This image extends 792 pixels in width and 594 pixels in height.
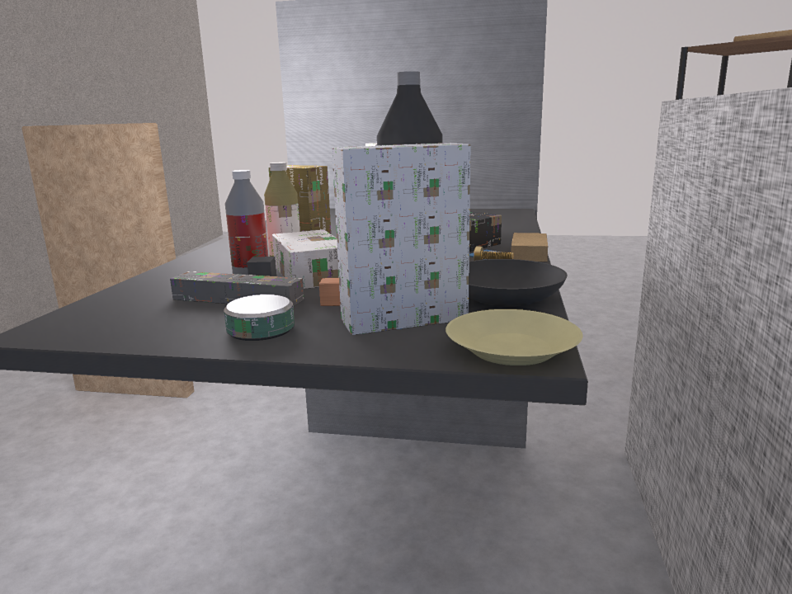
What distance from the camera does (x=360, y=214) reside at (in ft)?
2.19

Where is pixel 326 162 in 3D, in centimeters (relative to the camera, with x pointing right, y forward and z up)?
(-21.0, 172.5, 40.5)

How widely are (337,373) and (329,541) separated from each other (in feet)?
3.39

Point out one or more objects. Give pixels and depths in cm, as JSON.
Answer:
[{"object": "bowl", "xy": [512, 279], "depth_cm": 88.6}]

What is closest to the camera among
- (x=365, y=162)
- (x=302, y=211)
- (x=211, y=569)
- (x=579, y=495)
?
(x=365, y=162)

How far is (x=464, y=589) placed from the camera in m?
1.33

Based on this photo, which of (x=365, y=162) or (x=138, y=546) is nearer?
(x=365, y=162)

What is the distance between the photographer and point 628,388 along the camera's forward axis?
2279mm

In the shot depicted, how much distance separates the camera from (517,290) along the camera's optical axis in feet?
2.44

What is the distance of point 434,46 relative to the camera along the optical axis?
1578 mm

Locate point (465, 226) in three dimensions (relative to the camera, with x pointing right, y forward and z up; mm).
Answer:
(86, 712, 87)

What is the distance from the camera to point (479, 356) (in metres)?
0.62

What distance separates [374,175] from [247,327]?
236 millimetres

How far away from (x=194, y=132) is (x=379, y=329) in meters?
4.93

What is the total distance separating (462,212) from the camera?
27.77 inches

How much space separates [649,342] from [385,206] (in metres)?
1.18

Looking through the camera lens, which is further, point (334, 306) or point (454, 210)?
point (334, 306)

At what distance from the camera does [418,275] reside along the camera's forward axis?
0.71 meters
